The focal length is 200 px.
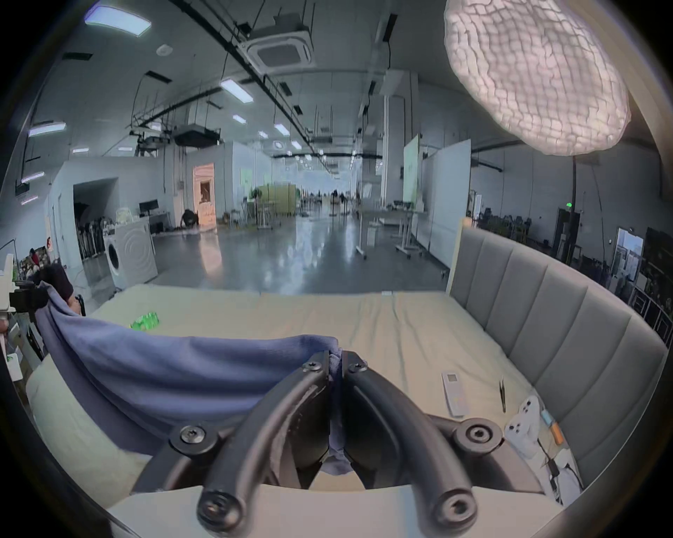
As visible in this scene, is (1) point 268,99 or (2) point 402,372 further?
(1) point 268,99

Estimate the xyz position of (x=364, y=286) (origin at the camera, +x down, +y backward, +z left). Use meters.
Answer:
(0.185, -2.122, -0.292)

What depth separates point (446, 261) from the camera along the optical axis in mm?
2611

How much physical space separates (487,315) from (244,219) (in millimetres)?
6492

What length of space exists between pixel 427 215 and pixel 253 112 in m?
6.493

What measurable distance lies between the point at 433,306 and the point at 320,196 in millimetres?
6716

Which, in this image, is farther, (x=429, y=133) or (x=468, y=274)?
(x=429, y=133)

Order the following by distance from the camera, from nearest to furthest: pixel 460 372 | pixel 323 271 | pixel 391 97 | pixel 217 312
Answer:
pixel 460 372 → pixel 217 312 → pixel 323 271 → pixel 391 97

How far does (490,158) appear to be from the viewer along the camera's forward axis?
18.946 feet

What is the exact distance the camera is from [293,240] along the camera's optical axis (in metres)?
3.993

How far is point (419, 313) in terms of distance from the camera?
76.7cm

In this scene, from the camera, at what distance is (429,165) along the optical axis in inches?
121.98

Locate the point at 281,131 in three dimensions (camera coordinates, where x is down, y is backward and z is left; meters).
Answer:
(-5.022, -5.939, 2.019)

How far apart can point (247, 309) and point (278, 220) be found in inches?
221.24

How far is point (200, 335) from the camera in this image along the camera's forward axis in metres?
0.590

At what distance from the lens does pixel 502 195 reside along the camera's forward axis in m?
6.220

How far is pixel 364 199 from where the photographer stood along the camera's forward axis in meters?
6.574

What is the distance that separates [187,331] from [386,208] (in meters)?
2.995

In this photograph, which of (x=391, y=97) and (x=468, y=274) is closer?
(x=468, y=274)

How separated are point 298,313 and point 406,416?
0.756m

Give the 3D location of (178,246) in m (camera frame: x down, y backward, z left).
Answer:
(-0.530, -3.668, 3.672)

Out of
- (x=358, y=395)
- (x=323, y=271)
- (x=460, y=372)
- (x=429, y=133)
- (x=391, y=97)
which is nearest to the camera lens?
(x=358, y=395)

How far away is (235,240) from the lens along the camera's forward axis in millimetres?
4083
